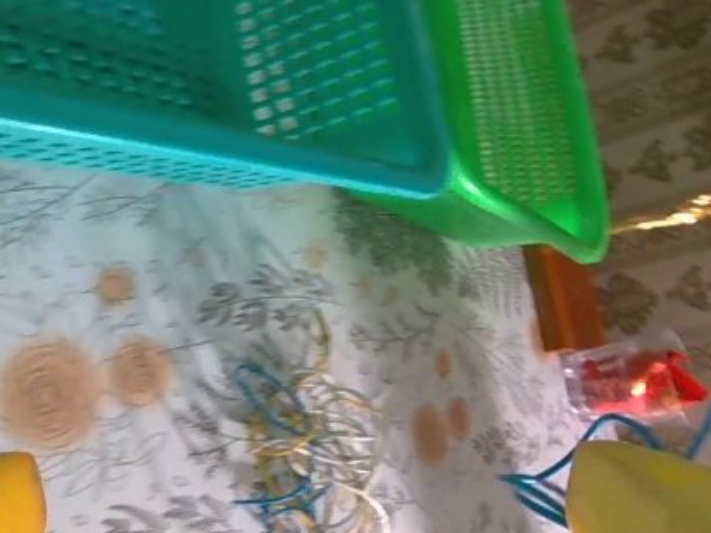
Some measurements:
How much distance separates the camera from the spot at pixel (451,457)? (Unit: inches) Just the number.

17.9

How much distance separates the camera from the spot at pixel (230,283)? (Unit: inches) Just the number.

13.1

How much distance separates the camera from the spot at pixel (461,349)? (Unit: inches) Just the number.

19.8

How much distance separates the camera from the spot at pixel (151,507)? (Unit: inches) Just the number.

10.5

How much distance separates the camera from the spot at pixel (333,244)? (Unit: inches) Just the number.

16.1

